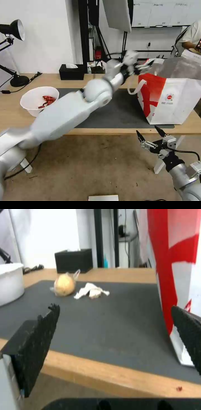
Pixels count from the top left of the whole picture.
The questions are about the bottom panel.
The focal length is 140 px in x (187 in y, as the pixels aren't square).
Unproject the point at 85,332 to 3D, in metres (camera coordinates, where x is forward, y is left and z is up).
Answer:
(0.348, 0.037, -0.044)

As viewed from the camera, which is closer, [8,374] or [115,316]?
[8,374]

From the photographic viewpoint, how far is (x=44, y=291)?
615 mm

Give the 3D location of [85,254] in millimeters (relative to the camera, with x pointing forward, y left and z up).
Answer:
(801, 88, 243)

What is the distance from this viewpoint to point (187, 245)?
0.668 ft

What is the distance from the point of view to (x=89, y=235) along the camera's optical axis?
1034mm

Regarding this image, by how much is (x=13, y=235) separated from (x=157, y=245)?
1123 millimetres

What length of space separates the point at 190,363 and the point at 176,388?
5.1 cm

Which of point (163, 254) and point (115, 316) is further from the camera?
point (115, 316)

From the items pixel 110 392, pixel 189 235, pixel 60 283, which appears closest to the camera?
pixel 189 235

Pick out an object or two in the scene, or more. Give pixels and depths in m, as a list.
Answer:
- dark mat (116, 320): 0.377 m
- crumpled white tissue (91, 291): 0.510 m

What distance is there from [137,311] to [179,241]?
0.211 meters

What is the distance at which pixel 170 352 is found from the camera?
0.267 metres

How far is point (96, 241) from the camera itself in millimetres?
993

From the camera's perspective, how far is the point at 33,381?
83 mm

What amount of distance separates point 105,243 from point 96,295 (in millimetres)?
959

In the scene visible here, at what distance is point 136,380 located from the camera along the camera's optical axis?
0.233 m

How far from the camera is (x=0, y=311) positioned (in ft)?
1.632
